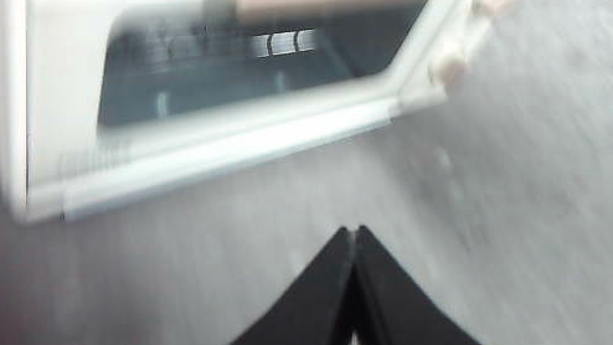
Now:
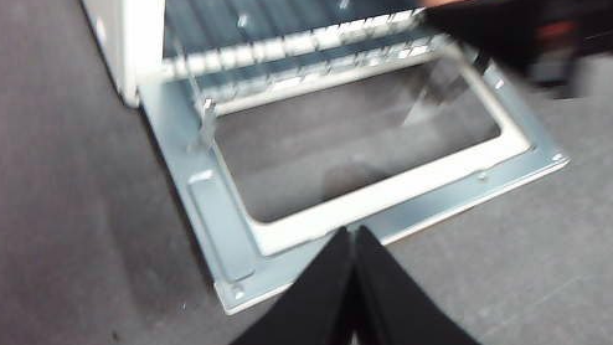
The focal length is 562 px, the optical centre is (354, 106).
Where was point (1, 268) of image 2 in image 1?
out of view
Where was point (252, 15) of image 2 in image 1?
[175, 92]
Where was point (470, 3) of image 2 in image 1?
moved
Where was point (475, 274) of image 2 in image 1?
out of view
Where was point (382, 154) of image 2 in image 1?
hidden
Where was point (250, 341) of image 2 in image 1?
on the gripper
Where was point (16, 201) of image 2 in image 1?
out of view
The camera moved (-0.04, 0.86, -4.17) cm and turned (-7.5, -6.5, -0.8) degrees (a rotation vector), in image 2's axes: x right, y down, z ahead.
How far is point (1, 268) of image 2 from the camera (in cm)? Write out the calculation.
Match in image 1: out of view, so can't triangulate
Estimated depth: about 33.1 cm
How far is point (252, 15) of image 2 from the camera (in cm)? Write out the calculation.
Match in image 1: (175, 92)
Lens distortion: small
With the camera's turn undone = (175, 92) rotated by (7.5, 6.5, 0.8) degrees = (242, 17)
Shift in x = 242 - 252 = -10 px
Pixels from centre = 242 - 354 = -112 px
Depth = (focal length * move right - pixels from centre * move ahead) / shift = (562 * (-0.04) - (-112) * (-4.17)) / (-10) = (-22.48 - 467.04) / (-10) = -489.52 / (-10) = 49.0 cm
